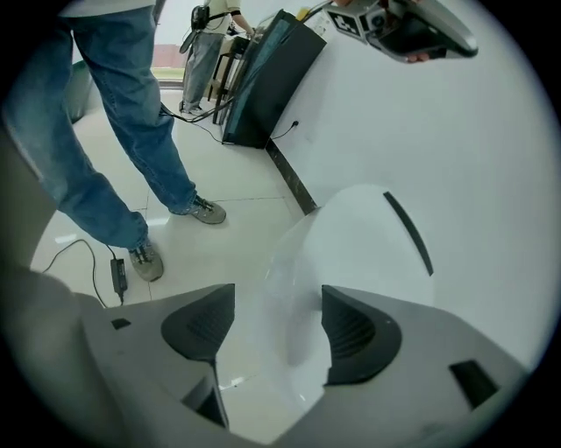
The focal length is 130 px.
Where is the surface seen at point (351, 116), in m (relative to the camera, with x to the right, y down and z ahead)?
(0.403, -0.571, 0.545)

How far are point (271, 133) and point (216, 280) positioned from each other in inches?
47.85

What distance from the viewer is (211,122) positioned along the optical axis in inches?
44.27

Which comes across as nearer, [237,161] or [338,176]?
[338,176]

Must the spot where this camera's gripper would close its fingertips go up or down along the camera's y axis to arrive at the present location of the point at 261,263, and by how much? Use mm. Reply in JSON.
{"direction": "down", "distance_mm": 139}

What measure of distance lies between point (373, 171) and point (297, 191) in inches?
21.39

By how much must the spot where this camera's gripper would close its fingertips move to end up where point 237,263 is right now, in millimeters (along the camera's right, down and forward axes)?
(-164, 128, 443)

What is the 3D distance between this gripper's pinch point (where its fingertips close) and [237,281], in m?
0.471

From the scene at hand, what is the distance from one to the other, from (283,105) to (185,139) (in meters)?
0.838

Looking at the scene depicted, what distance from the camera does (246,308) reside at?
461 mm

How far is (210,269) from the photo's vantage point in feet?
1.599

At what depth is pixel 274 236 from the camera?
713mm

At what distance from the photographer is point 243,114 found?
2.649ft

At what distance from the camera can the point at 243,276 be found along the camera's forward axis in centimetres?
52.6

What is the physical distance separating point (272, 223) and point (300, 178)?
0.427m

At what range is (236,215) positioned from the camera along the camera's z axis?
68.2 cm

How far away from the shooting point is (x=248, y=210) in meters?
0.734

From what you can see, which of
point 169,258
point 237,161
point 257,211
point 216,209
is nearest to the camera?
point 169,258

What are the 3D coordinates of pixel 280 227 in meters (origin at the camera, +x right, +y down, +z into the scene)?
(0.016, 0.028, 0.765)

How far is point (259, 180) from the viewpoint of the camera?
2.995ft

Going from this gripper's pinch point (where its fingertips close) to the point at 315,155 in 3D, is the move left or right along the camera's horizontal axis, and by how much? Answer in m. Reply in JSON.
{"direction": "right", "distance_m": 0.255}

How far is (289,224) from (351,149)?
1.822 feet

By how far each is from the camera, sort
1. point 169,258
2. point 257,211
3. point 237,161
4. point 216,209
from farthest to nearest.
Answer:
point 237,161
point 257,211
point 216,209
point 169,258

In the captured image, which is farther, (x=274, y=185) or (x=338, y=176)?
(x=274, y=185)

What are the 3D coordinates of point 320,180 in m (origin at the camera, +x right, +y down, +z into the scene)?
(0.275, -0.266, 0.800)

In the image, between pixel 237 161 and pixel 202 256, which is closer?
pixel 202 256

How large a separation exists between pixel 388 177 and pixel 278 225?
2.031 ft
